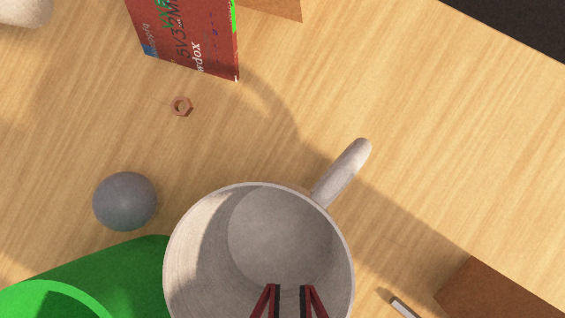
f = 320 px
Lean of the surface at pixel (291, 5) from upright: 0°
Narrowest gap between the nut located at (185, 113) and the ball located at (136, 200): 5 centimetres
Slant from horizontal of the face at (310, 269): 0°
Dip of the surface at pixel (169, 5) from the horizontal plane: 59°
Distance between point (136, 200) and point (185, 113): 7 centimetres
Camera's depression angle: 83°
